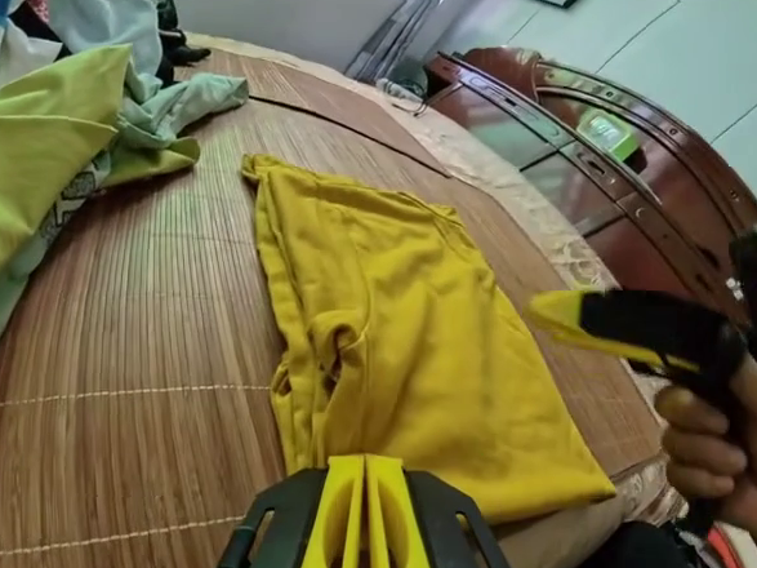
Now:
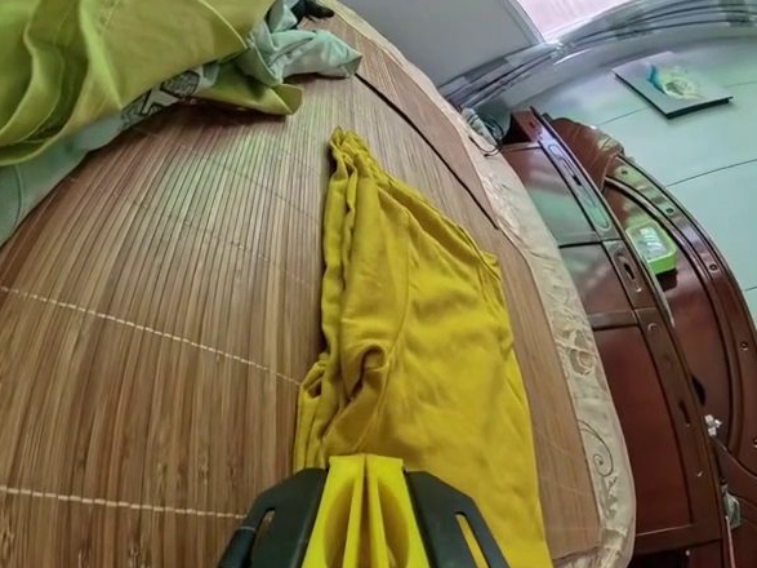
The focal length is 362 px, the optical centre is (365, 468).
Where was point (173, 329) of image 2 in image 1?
[142, 384]
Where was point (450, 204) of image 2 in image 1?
[390, 175]
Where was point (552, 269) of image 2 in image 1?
[521, 194]
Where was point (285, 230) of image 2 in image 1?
[221, 264]
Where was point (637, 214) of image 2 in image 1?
[584, 111]
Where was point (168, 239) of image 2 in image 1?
[117, 315]
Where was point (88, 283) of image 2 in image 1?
[63, 375]
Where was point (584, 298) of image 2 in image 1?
[568, 210]
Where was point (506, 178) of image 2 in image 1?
[443, 128]
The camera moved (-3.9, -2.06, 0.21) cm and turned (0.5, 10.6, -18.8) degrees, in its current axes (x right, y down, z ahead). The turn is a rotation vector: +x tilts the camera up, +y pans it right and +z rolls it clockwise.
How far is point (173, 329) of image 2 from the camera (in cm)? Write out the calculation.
Same point in image 1: (142, 384)
Lens distortion: too large to triangulate
Estimated depth ≈ 14.2 cm
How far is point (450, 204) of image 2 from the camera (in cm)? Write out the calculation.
Same point in image 1: (390, 175)
Lens distortion: too large to triangulate
Estimated depth ≈ 52.5 cm
